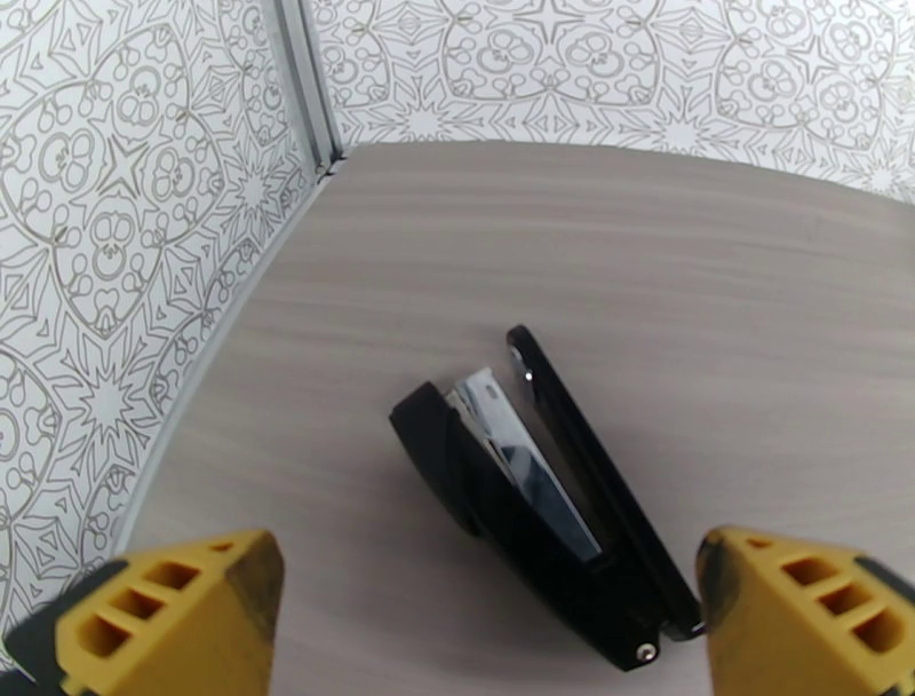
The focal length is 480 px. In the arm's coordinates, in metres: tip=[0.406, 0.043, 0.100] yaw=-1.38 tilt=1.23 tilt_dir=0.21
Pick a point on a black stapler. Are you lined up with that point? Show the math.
Black stapler: pixel (536, 505)
Spot straight below the gripper: (500, 624)
Offset right in the image ~ 0.015 m
Offset up in the image ~ 0.042 m
Image right, in the arm's axes = (cos(yaw), sin(yaw)) = (cos(-1.38), sin(-1.38)) = (0.190, -0.982)
Image up, in the arm's axes = (-sin(yaw), cos(yaw)) = (0.982, 0.190)
Move = offset right * image right + offset up * image up = 0.015 * (0.190, -0.982) + 0.042 * (0.982, 0.190) = (0.044, -0.007) m
Goal = tip + move = (0.406, 0.043) + (0.044, -0.007) = (0.450, 0.036) m
Distance to move = sqrt(0.044**2 + (-0.007)**2) = 0.045 m
Lined up (within 0.02 m)? 0.045 >= 0.02, so no
